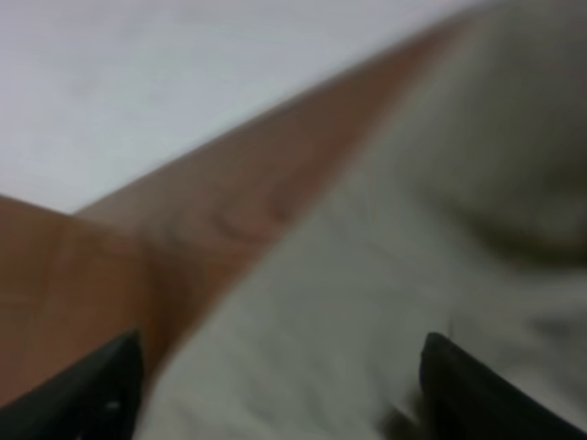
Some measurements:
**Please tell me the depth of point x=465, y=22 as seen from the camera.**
approx. 229 millimetres

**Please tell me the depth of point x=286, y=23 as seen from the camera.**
approx. 290 millimetres

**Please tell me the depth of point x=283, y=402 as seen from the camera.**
approx. 253 millimetres

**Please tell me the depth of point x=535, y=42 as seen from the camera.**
approx. 196 millimetres

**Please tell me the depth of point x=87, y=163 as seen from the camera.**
approx. 583 millimetres

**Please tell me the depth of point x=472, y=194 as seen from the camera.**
approx. 199 millimetres

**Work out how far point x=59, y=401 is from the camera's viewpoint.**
approx. 61 millimetres

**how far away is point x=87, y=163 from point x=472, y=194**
approx. 558 millimetres

